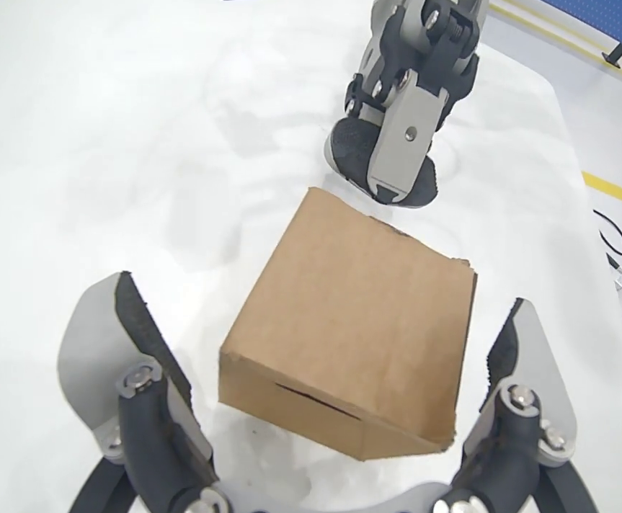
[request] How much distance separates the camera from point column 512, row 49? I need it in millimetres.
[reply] 2129 mm
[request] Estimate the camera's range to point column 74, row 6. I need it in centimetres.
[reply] 30.5 cm
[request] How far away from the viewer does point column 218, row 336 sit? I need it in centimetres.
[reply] 18.6 cm
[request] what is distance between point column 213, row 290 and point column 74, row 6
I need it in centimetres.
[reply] 29.4 cm
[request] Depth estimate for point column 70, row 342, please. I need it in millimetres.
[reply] 80 mm
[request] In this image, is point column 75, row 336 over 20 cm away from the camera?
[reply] Nope
